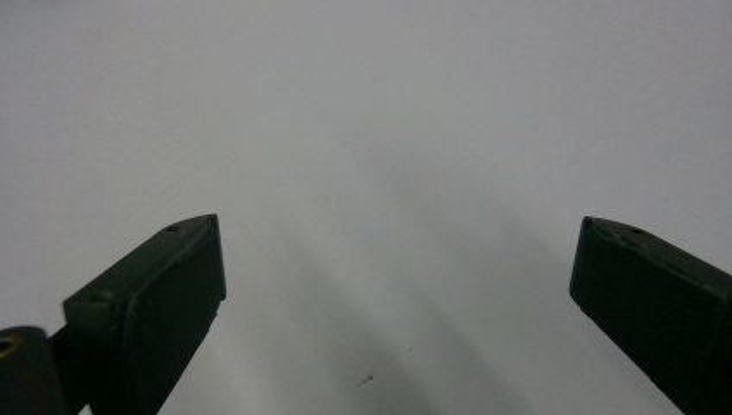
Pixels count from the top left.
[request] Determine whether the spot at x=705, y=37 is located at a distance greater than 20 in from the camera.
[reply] No.
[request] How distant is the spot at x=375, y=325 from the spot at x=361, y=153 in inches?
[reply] Approx. 3.2 in.
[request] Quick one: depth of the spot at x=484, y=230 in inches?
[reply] Approx. 6.2 in.
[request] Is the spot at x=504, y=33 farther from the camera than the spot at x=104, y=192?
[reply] Yes.
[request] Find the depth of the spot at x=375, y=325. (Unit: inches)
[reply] Approx. 5.6 in.
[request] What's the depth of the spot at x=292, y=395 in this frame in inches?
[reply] Approx. 5.2 in.
